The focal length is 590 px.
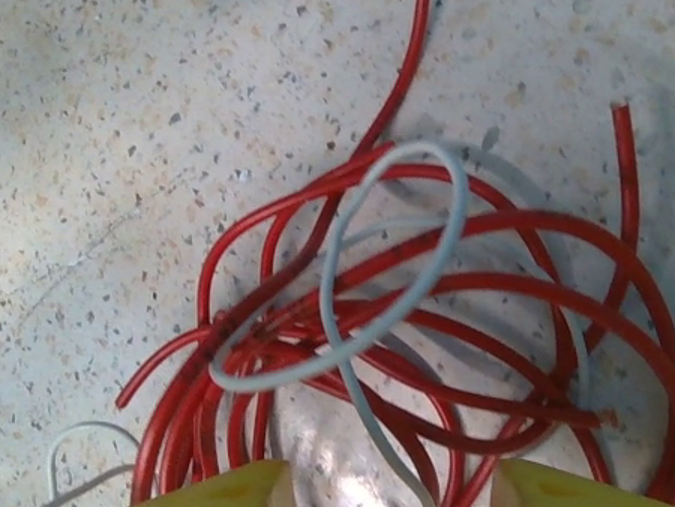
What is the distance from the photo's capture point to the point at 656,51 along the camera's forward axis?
0.115 m

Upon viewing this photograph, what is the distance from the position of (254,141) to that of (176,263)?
42 millimetres

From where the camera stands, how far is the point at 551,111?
125mm

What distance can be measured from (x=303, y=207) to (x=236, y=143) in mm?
29

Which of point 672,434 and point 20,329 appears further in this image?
point 20,329

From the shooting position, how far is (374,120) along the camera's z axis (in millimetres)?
145

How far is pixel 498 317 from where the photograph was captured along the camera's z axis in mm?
128

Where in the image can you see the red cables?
[504, 282]

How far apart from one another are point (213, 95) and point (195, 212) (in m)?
0.033

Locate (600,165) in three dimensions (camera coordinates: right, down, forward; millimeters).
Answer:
(55, -18, 119)

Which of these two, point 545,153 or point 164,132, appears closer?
point 545,153

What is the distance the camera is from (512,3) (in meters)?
0.130

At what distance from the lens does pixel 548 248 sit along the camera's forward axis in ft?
0.405

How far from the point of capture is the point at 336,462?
0.475ft

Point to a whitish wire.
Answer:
(384, 273)

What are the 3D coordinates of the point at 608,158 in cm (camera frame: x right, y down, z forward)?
(5.6, -2.0, 11.9)

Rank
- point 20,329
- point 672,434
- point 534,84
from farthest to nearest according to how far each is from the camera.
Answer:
point 20,329, point 534,84, point 672,434

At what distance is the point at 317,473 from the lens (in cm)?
14.7

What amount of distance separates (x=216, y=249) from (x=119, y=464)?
0.248 feet
